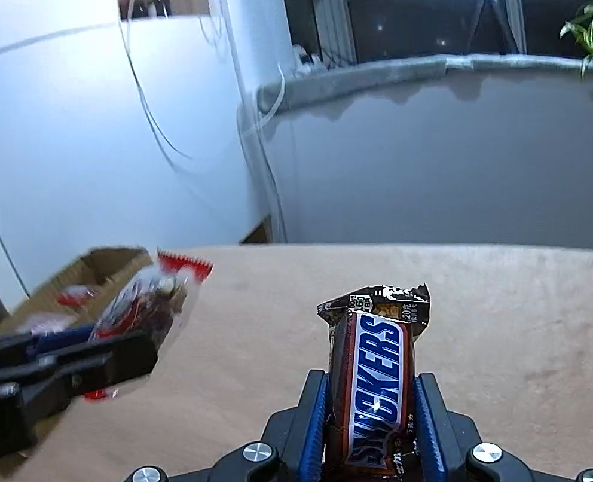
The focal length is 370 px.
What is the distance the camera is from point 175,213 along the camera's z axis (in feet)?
2.175

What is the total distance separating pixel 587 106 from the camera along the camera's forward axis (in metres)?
0.513

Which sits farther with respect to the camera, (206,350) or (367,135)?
(367,135)

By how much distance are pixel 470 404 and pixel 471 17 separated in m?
1.443

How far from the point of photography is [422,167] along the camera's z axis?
0.724m

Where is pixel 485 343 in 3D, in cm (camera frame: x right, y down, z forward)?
(13.2, 7.1, 22.9)

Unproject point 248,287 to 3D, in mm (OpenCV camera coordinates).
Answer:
(-50, 48, 380)

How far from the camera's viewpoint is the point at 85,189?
48.7 centimetres

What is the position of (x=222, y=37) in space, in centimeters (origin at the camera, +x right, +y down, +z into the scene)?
(-18.7, -46.7, 74.6)

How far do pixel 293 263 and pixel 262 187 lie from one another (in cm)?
53.0

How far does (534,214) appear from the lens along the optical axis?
0.651m

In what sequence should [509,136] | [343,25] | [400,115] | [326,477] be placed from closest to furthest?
[326,477]
[509,136]
[400,115]
[343,25]

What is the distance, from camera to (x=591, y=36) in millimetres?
415

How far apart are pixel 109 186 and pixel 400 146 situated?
0.554 metres

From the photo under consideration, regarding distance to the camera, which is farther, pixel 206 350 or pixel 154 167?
pixel 154 167

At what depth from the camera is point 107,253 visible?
0.440 m

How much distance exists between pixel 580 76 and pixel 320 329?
26.48 inches

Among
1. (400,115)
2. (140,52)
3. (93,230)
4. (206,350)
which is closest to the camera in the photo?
(206,350)

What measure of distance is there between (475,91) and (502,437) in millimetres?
648

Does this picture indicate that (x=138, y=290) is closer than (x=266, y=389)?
Yes

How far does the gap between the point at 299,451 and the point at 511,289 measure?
0.863 feet

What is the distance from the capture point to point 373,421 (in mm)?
98

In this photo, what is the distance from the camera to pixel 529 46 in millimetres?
1051
